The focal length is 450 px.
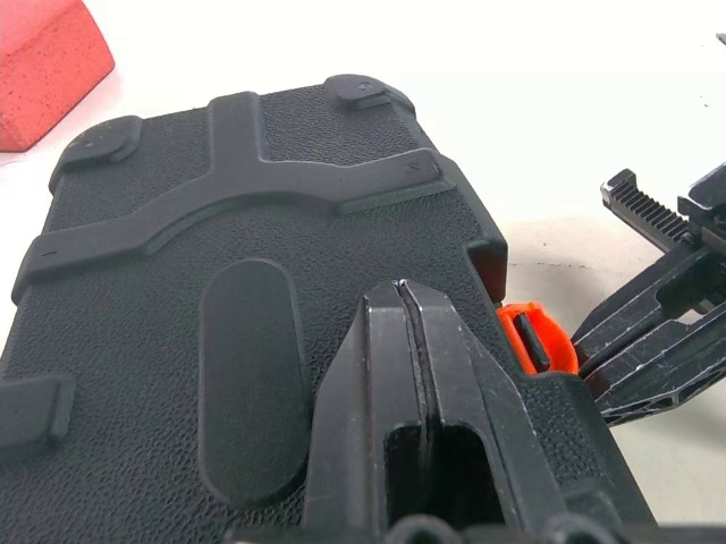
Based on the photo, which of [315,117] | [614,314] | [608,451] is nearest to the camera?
[608,451]

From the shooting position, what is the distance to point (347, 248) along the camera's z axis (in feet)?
0.39

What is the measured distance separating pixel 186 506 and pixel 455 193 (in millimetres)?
102

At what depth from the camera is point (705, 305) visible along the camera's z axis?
123 mm

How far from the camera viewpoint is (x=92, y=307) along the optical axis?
0.370 feet

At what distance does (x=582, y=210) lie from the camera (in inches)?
8.06

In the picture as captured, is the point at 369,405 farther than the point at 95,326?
No

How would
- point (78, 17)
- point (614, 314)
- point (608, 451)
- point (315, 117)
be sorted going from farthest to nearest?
point (78, 17) > point (315, 117) > point (614, 314) > point (608, 451)

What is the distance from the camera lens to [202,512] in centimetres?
8.0

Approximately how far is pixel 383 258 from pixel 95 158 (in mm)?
107

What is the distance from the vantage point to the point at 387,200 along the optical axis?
5.07 inches

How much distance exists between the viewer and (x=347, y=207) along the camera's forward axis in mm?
127

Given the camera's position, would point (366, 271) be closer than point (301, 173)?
Yes

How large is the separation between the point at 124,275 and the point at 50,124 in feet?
0.76

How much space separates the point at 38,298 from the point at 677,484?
18.7 cm

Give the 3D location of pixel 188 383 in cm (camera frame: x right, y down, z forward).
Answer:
(-3.7, 2.3, 9.6)

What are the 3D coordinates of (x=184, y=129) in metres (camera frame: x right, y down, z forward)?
(-0.063, -0.052, 0.158)

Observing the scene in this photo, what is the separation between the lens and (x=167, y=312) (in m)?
0.11

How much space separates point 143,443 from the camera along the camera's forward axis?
89 millimetres

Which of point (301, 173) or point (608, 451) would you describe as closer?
point (608, 451)

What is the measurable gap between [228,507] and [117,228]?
8.5 centimetres

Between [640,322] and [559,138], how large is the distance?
0.14 m

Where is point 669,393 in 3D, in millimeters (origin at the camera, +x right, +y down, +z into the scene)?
(82, 31, 118)
